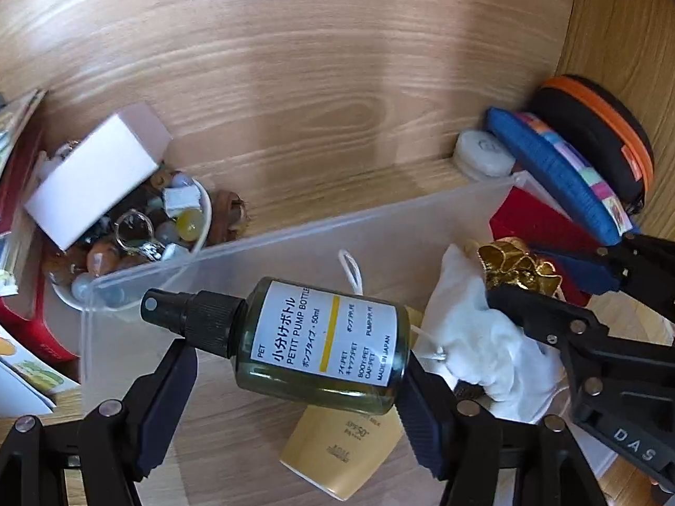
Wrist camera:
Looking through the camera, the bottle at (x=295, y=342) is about 4 inches away.
